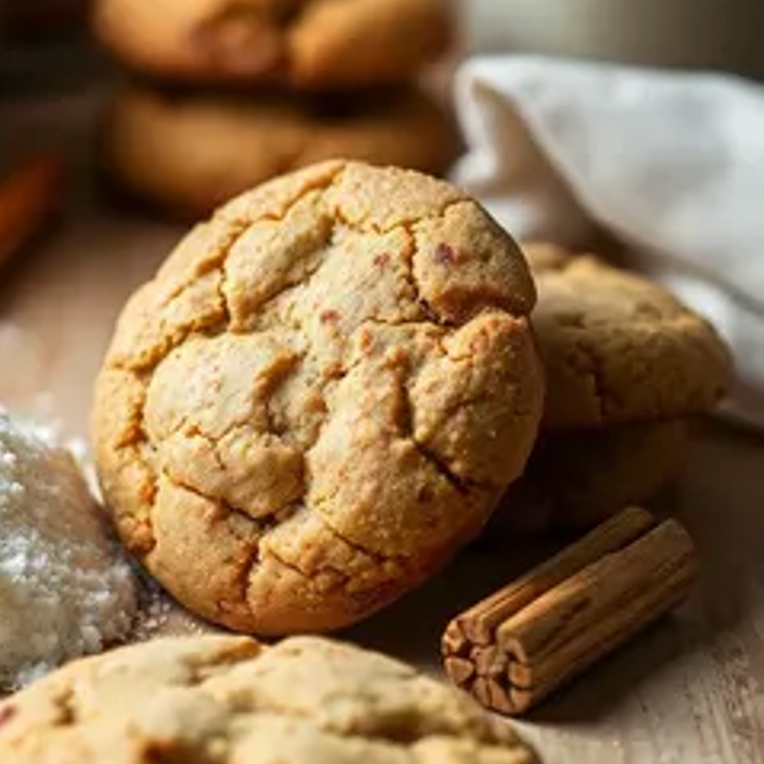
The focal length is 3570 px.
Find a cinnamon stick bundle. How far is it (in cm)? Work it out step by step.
Location: (570, 612)
Edge pixels: (455, 682), (685, 535)
Span in pixels = √((685 − 455)² + (682 − 535)²) = 273 px
Physical span ≈ 4.1 cm
Distance = focal length × physical span / span in pixels = 3570 × 4.1 / 273 = 53.6 cm
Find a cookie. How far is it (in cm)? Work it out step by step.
Location: (318, 397)
Edge pixels: (167, 589), (471, 199)
Span in pixels = √((471 − 167)² + (589 − 199)²) = 494 px
Physical span ≈ 7.4 cm
Distance = focal length × physical span / span in pixels = 3570 × 7.4 / 494 = 53.5 cm
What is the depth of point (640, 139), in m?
0.653
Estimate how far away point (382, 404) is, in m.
0.528
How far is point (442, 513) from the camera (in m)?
0.521
